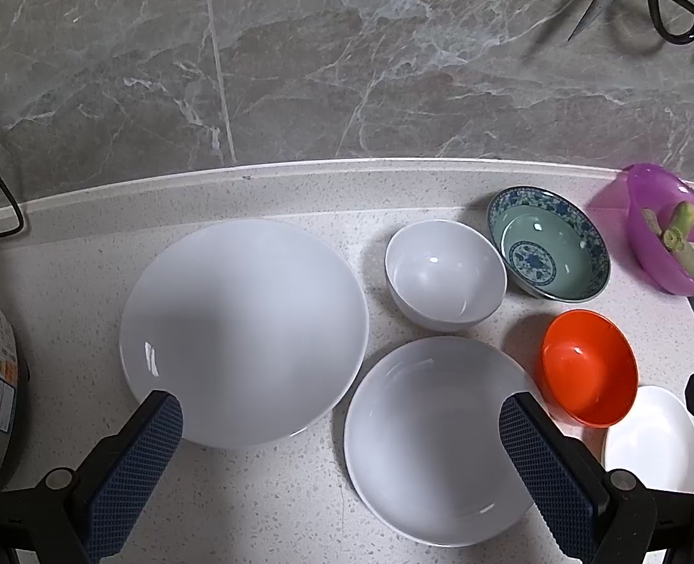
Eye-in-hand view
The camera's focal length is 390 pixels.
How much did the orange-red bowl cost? I can't tell its price from the photo.
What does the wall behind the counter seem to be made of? It seems to be made of marble or marble-look tile.
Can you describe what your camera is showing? Several bowls and plates in different colours sit on a speckled pale countertop against a grey marbled wall, with my two dark gripper fingers at the bottom of the view.
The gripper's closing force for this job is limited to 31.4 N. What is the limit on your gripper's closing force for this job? 31.4 N
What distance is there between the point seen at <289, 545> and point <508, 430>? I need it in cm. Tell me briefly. approx 21.9 cm
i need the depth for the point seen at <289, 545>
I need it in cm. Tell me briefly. I'd say 23.5 cm.
